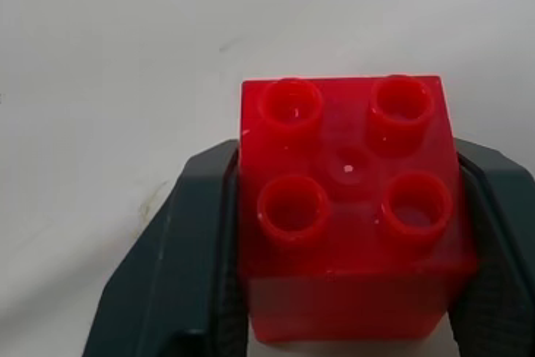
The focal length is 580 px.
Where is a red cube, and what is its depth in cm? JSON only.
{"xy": [355, 249], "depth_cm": 7.2}
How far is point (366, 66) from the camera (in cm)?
13.4
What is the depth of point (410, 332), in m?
0.091
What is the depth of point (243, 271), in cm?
7.1
